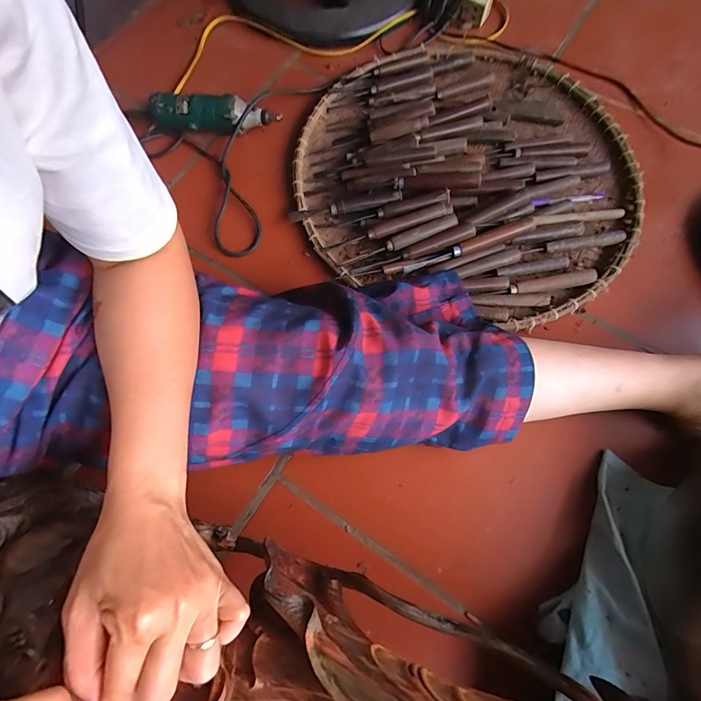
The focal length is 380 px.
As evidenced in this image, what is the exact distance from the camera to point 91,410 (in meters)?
0.32

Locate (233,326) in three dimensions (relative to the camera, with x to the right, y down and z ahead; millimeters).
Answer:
(-109, -22, 353)

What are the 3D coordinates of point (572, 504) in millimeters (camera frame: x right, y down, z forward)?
(267, 186, 461)

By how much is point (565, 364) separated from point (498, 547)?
227mm

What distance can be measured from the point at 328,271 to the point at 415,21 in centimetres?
60.2

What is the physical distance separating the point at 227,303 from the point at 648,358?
1.563ft

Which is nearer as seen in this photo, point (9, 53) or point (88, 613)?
point (9, 53)

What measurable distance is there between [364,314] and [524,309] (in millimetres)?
274

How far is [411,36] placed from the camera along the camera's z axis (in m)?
0.77

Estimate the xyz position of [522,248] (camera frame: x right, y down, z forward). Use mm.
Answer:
(253, -150, 561)

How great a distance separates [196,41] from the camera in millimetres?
736

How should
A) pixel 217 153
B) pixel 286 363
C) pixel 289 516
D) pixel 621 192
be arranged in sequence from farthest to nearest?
pixel 217 153, pixel 621 192, pixel 289 516, pixel 286 363

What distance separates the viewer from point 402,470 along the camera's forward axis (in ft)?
1.53

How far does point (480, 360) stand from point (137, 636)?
351mm

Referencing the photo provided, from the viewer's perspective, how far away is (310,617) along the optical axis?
26.0cm

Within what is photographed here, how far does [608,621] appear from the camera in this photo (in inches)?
14.89

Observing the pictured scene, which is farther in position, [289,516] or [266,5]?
[266,5]

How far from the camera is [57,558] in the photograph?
0.875 ft

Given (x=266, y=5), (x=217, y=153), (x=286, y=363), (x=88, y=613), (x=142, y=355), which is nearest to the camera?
(x=88, y=613)

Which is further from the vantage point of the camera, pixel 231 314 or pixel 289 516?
pixel 289 516

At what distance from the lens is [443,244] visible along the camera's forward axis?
0.54 m

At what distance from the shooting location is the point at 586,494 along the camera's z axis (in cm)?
46.2

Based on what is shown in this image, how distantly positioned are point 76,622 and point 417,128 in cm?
69.4
